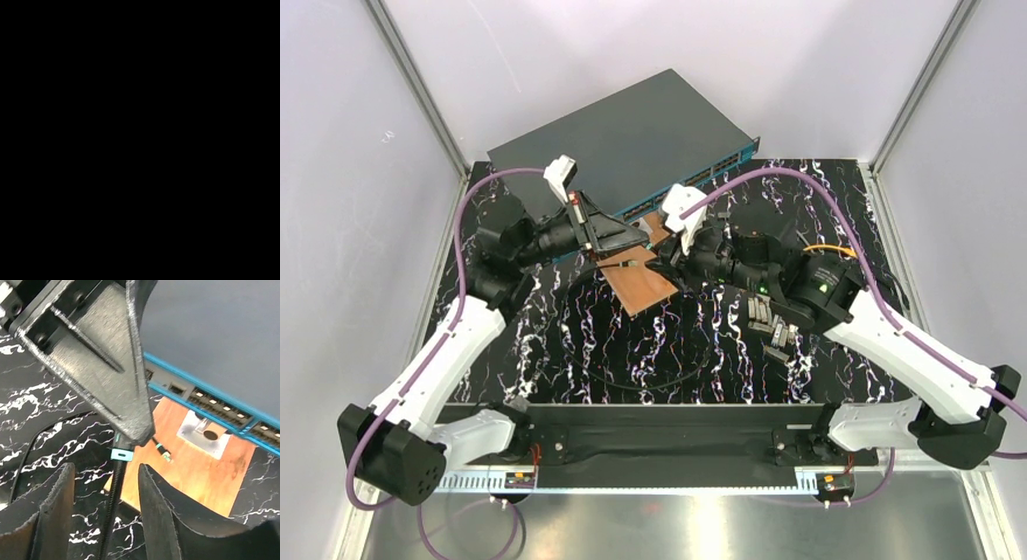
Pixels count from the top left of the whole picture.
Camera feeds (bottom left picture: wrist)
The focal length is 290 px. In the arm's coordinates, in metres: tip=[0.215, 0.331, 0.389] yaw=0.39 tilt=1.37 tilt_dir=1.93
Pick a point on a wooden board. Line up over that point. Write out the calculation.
Wooden board: pixel (201, 467)
Where the gripper would land: (78, 550)
Error right in the image: about 0.230 m
Error up in the image: about 0.153 m
Image right, in the arm's axes = (cos(yaw), sin(yaw)) = (cos(0.39), sin(0.39)) = (0.925, 0.380)
Image up, in the arm's axes = (-sin(yaw), cos(yaw)) = (-0.380, 0.925)
Move = error right * image right + error up * image up = 0.230 * (0.925, 0.380) + 0.153 * (-0.380, 0.925) = (0.155, 0.229) m
New position = tip + move = (0.215, 0.331) + (0.155, 0.229) = (0.370, 0.560) m
Distance to move = sqrt(0.155^2 + 0.229^2) = 0.277 m
Lined up to begin with (within 0.02 m)? 0.277 >= 0.02, so no
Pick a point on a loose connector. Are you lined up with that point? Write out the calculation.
Loose connector: pixel (162, 451)
Where the gripper would land: (78, 550)
Error right in the image: about 0.152 m
Error up in the image: about 0.179 m
Image right, in the arm's axes = (cos(yaw), sin(yaw)) = (cos(0.39), sin(0.39)) = (0.925, 0.380)
Image up, in the arm's axes = (-sin(yaw), cos(yaw)) = (-0.380, 0.925)
Move = error right * image right + error up * image up = 0.152 * (0.925, 0.380) + 0.179 * (-0.380, 0.925) = (0.073, 0.223) m
New position = tip + move = (0.215, 0.331) + (0.073, 0.223) = (0.288, 0.554) m
Distance to move = sqrt(0.073^2 + 0.223^2) = 0.235 m
Lined up (within 0.02 m)? 0.235 >= 0.02, so no
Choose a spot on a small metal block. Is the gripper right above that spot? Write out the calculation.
Small metal block: pixel (204, 434)
Where the gripper would land: (78, 550)
Error right in the image: about 0.223 m
Error up in the image: about 0.197 m
Image right, in the arm's axes = (cos(yaw), sin(yaw)) = (cos(0.39), sin(0.39)) = (0.925, 0.380)
Image up, in the arm's axes = (-sin(yaw), cos(yaw)) = (-0.380, 0.925)
Move = error right * image right + error up * image up = 0.223 * (0.925, 0.380) + 0.197 * (-0.380, 0.925) = (0.131, 0.267) m
New position = tip + move = (0.215, 0.331) + (0.131, 0.267) = (0.346, 0.598) m
Distance to move = sqrt(0.131^2 + 0.267^2) = 0.297 m
Lined up (within 0.02 m)? 0.297 >= 0.02, so no
